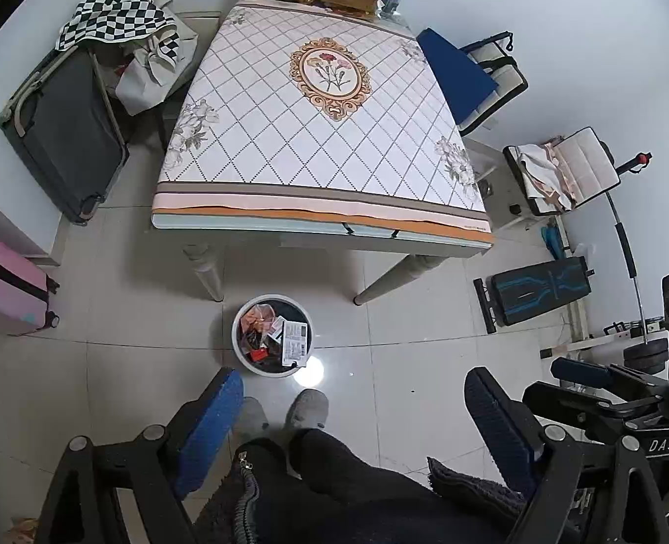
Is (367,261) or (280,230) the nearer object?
(280,230)

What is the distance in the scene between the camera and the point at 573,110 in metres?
1.251

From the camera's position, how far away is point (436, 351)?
1.273m

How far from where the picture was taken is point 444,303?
1.369 m

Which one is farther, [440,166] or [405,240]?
[440,166]

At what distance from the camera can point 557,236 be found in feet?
5.879

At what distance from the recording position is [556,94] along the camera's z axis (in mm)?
1184

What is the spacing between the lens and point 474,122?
1.128 metres

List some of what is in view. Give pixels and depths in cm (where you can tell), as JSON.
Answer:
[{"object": "white labelled packet", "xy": [296, 342], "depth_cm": 83.6}, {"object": "blue mat", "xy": [457, 76], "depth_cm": 102.8}, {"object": "table", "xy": [319, 112], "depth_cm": 57.0}, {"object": "dark suitcase", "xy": [63, 133]}, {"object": "round white trash bin", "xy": [239, 345], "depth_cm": 83.4}]

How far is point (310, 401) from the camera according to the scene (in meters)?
1.001

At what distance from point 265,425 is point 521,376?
1379 mm

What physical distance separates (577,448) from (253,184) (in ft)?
1.659

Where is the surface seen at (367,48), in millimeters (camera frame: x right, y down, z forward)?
(86, -670, 719)

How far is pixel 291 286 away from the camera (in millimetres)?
1169

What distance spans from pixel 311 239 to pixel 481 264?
4.376 ft

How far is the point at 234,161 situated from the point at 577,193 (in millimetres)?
1725

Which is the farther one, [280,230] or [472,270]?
[472,270]

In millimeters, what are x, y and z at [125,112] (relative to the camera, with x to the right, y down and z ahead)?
(-925, -708, 952)
